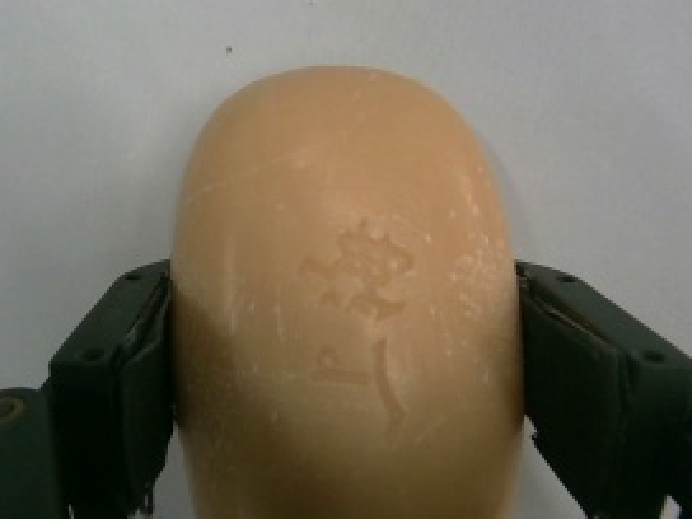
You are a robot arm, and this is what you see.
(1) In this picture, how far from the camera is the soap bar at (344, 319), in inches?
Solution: The depth is 2.9 in.
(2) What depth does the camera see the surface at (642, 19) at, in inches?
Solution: Roughly 5.0 in.
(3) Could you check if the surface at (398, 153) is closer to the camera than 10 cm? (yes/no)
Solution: yes
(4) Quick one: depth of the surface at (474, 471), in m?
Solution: It's 0.078 m away.
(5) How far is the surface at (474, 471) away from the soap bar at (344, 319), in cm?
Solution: Around 2.8 cm, point to point.
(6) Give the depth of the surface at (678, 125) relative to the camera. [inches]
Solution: I'd say 4.9 in.
